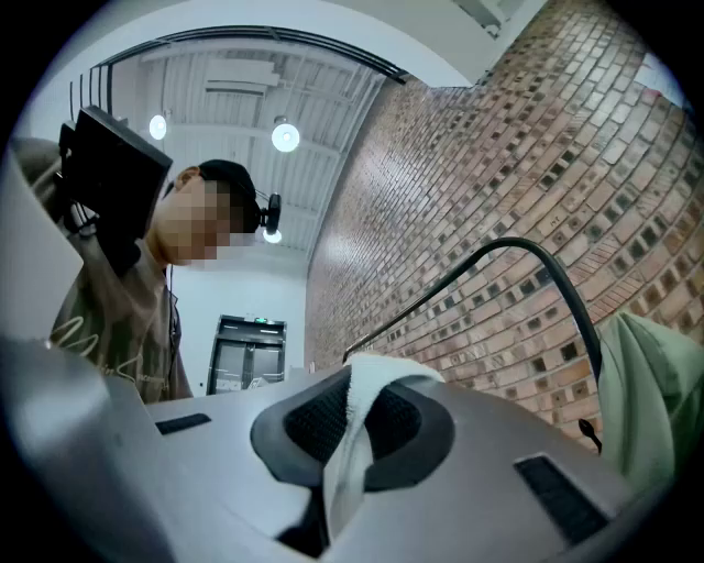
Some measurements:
depth from camera for the rail near x=506, y=242
Answer: 0.26 m
What's the straight distance from the rail near x=506, y=242 over to the point at x=490, y=174?
Answer: 0.56 m
If you stretched a string from the point at x=228, y=310 straight to the point at x=328, y=258, how long would it be?
Answer: 3.54 m
Quick one: depth of the point at x=490, y=174?
Answer: 0.53 m
